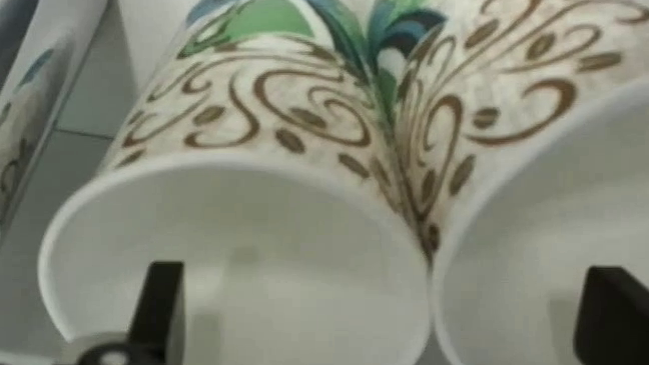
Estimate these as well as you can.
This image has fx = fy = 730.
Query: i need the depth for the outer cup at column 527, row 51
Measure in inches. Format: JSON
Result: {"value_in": 5.8}
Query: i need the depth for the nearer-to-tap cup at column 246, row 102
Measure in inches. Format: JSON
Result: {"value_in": 6.0}
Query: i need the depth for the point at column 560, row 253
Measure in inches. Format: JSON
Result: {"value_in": 7.3}
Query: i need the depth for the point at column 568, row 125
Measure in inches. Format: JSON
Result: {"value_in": 4.9}
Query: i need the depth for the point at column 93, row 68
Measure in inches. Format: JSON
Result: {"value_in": 9.8}
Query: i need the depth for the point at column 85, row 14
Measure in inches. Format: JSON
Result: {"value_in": 8.3}
